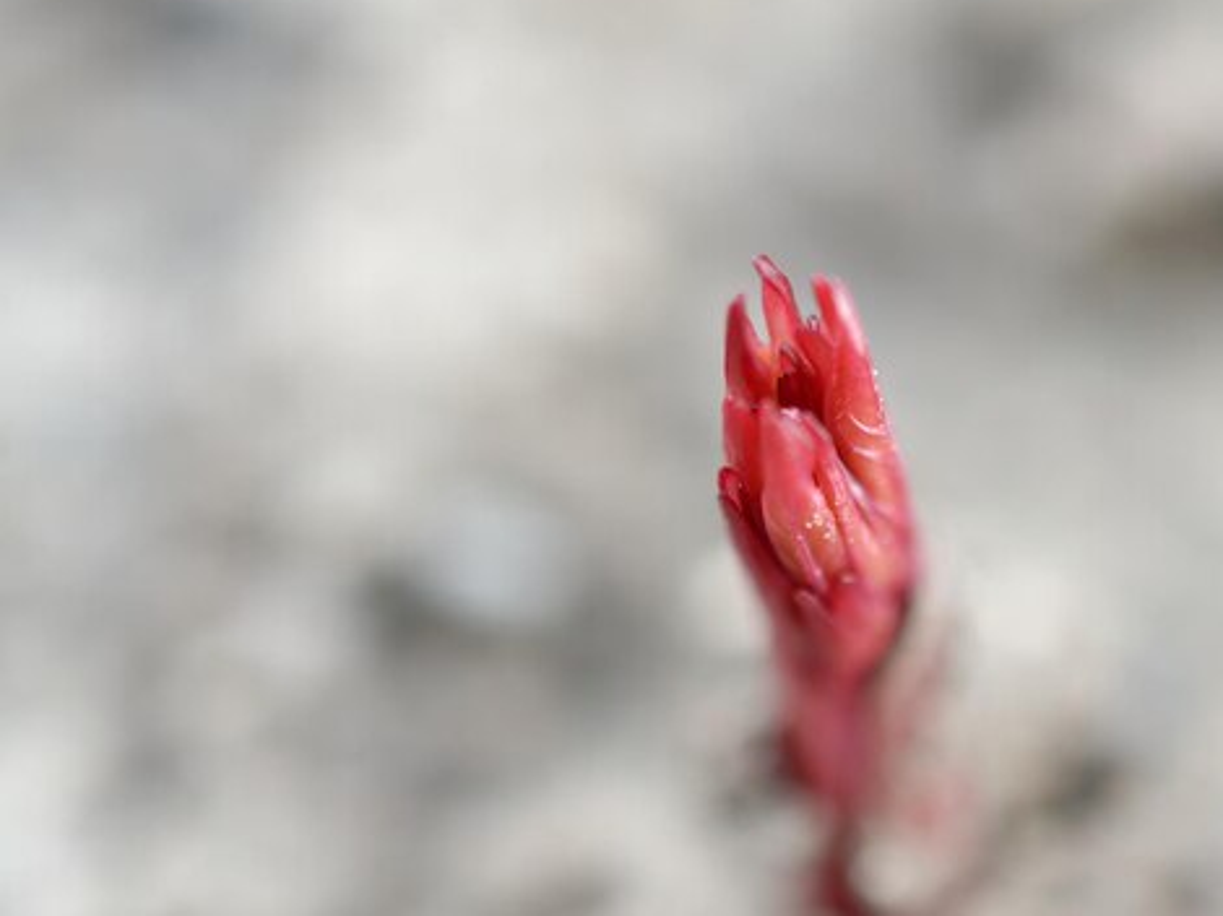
1. Does the spot at <3, 568> or the red flower sprout near <818, 524> sit farther from the camera?
The spot at <3, 568>
2. So how much further back is the spot at <534, 644> than the pointed petal tip near <745, 355>, then in cm? No need to be exact.
Approximately 5 cm
3. distance from camera to the spot at <349, 378> in cm? No need to be exact.
Approximately 20 cm
4. Depth of the spot at <1109, 521> from the viewer in cm? No need to be exact.
Approximately 20 cm
